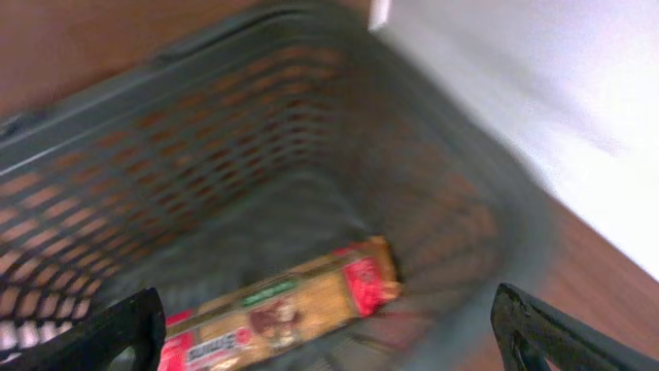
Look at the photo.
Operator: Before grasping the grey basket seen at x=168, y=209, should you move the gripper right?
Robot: No.
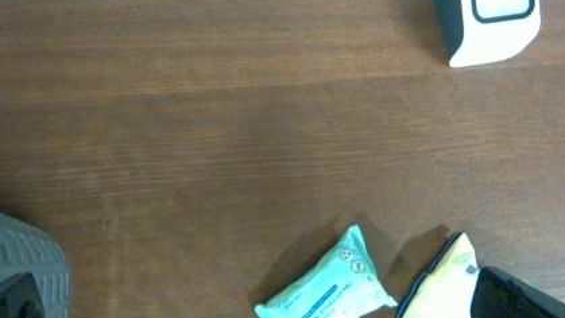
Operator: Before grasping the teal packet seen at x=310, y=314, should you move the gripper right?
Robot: Yes.
